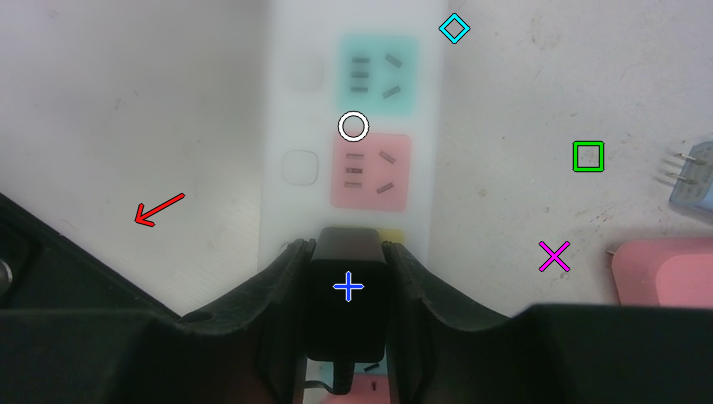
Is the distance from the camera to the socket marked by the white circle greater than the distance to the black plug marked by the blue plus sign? Yes
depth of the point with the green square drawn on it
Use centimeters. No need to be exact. 24 centimetres.
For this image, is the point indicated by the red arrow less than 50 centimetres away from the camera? Yes
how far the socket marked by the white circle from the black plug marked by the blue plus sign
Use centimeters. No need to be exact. I'd say 7 centimetres.
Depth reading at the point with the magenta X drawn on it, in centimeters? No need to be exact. 24 centimetres or so.
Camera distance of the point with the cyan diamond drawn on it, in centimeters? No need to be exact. Close to 24 centimetres.
